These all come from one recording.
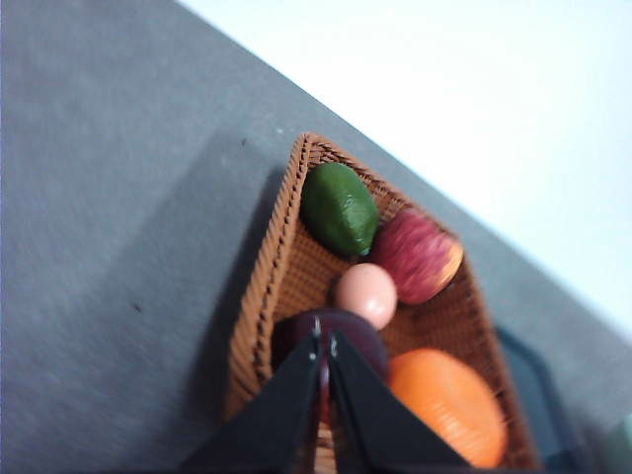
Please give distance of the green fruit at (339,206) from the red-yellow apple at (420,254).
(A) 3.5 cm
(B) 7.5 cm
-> (B) 7.5 cm
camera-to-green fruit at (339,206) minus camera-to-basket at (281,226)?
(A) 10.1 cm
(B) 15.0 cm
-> (A) 10.1 cm
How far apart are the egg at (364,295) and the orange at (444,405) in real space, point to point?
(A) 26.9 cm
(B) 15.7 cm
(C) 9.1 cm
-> (C) 9.1 cm
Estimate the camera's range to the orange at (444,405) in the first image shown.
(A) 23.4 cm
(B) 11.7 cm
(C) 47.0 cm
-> (A) 23.4 cm
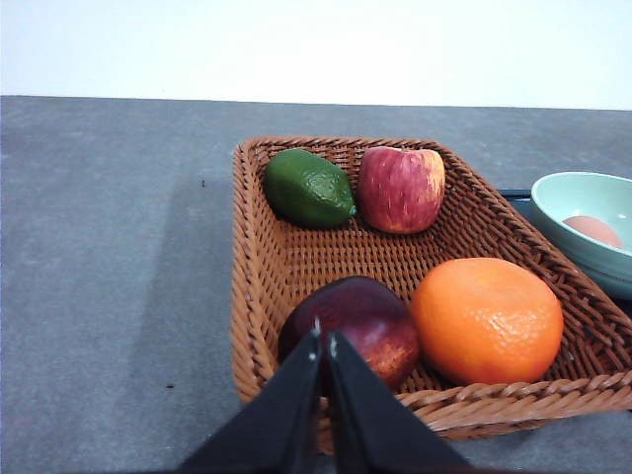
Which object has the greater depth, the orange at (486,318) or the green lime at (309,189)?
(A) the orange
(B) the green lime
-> (B) the green lime
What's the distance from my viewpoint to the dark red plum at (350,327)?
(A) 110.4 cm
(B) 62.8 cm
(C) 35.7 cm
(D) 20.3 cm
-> (D) 20.3 cm
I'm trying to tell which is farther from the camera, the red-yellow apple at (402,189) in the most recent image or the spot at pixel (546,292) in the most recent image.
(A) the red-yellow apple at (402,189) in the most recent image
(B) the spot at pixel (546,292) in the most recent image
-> (A) the red-yellow apple at (402,189) in the most recent image
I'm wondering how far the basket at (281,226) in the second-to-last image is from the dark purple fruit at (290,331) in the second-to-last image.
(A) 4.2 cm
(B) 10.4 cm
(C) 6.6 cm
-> (C) 6.6 cm
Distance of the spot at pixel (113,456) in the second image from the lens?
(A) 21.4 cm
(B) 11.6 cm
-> (A) 21.4 cm
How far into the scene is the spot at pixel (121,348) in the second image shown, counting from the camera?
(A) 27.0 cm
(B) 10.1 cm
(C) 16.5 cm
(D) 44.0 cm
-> (A) 27.0 cm
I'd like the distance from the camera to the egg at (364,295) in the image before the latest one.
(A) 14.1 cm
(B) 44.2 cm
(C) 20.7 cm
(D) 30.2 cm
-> (D) 30.2 cm
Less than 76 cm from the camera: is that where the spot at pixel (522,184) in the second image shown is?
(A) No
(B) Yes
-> (B) Yes
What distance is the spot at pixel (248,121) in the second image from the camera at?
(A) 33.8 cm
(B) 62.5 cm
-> (B) 62.5 cm
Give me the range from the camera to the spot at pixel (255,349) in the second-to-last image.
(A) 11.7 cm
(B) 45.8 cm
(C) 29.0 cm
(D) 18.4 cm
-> (D) 18.4 cm
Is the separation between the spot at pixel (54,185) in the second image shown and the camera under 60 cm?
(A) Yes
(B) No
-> (A) Yes
